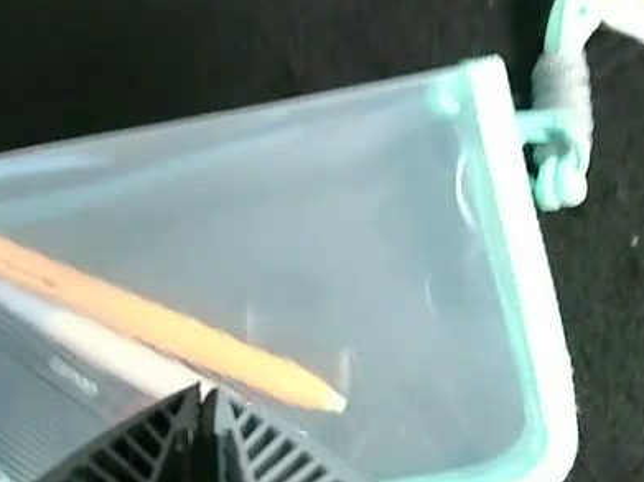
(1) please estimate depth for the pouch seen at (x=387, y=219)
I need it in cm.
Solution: Maybe 23.7 cm.
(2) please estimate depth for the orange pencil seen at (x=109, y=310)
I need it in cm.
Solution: Maybe 18.3 cm.
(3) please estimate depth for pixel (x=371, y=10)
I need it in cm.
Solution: Maybe 25.0 cm.
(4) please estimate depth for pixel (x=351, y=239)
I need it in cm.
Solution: Maybe 23.0 cm.
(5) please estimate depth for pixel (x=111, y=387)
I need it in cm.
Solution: Maybe 17.8 cm.
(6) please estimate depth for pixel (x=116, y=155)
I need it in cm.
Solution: Maybe 21.7 cm.
